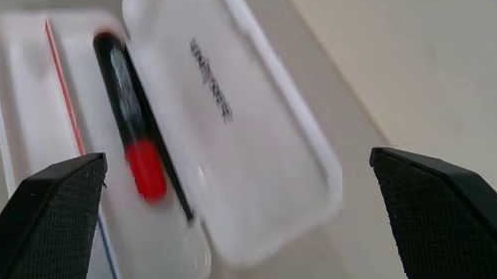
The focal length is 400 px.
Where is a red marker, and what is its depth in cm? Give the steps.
Pixel: (142, 156)
Edge pixels: (117, 121), (143, 112)
Size in pixels = √((143 − 117)² + (121 − 112)²) = 28 px
Actual size ≈ 1.7 cm
Depth = focal length × actual size ÷ size in pixels = 400 × 1.7 ÷ 28 = 24.3 cm
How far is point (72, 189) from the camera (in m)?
0.080
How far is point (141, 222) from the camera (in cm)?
21.4
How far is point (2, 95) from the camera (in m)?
0.240
